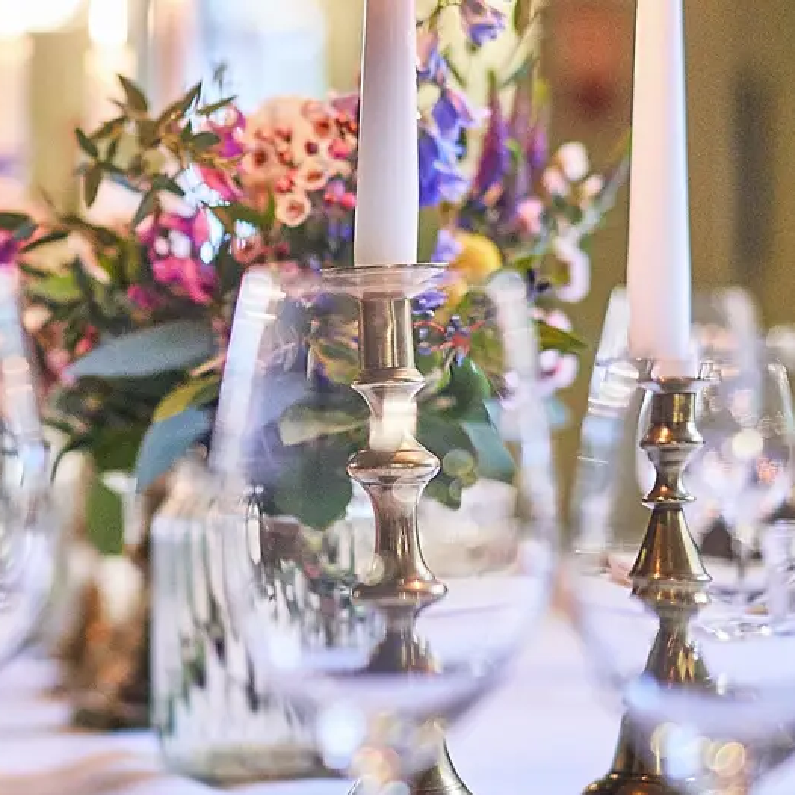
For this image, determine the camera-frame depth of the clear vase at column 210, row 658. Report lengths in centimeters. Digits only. 145.7
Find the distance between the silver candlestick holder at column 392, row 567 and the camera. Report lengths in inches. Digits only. 41.9
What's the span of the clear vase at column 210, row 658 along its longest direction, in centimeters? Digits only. 14.5
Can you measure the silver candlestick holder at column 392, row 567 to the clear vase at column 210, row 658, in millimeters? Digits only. 401
